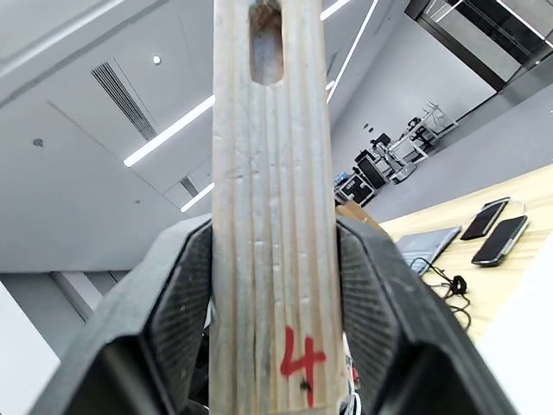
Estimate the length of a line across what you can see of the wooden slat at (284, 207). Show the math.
Actual size ≈ 3.7 cm
Edges: (213, 207), (333, 207)
Size in the image = 333 - 213 = 120 px
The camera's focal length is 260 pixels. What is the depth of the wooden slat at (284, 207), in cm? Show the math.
Depth = focal length × actual size / size in the image = 260 × 3.7 / 120 = 8.0 cm
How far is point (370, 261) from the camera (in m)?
0.06
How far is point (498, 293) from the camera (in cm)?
52.5
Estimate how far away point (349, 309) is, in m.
0.07
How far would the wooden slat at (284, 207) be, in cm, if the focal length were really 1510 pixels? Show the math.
Depth = focal length × actual size / size in the image = 1510 × 3.7 / 120 = 46.6 cm
